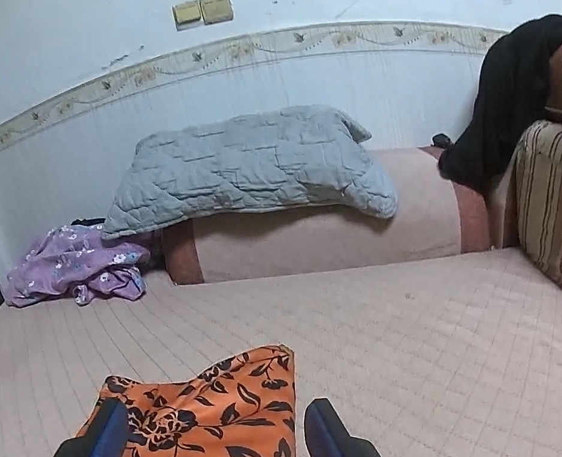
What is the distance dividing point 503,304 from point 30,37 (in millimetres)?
1557

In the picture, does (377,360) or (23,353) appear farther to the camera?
(23,353)

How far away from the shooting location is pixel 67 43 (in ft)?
3.222

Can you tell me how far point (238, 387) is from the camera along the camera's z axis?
0.397 metres

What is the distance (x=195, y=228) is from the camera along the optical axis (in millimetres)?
846

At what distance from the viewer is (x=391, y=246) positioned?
2.693ft

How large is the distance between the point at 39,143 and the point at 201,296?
0.884 meters

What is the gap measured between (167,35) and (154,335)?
35.12 inches

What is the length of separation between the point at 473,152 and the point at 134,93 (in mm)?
974

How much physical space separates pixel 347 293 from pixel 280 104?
614mm

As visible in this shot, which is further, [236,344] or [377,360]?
[236,344]

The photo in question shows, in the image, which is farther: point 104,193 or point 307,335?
point 104,193

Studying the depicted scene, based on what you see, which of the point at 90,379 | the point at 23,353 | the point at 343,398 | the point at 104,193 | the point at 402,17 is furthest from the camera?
the point at 104,193

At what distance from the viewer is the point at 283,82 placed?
1.033 metres

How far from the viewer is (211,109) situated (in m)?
1.060

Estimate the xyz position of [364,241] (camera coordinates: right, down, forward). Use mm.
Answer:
(190, 24, 821)

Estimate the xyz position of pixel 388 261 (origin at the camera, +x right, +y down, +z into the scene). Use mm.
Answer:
(250, 68, 825)

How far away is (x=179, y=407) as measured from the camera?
36.2cm

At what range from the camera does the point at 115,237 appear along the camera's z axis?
2.626ft

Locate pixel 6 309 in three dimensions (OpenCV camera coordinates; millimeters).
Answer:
(-773, 199, 808)

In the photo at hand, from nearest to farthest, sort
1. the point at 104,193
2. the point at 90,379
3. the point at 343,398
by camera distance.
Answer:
the point at 343,398 → the point at 90,379 → the point at 104,193

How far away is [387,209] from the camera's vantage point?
30.88 inches

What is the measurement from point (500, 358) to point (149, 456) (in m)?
0.489
